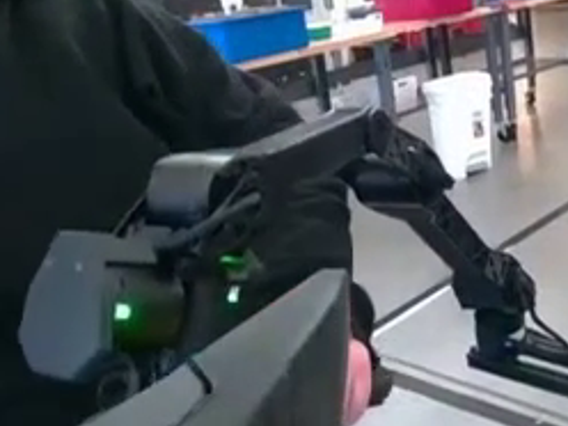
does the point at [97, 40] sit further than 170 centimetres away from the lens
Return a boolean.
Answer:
false
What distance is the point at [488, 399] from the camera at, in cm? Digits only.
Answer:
230.1
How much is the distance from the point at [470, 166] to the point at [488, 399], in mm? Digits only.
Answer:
2315
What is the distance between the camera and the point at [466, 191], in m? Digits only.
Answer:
4.221
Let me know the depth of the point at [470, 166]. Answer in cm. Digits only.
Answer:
438.9
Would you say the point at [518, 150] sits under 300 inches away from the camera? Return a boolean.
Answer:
true
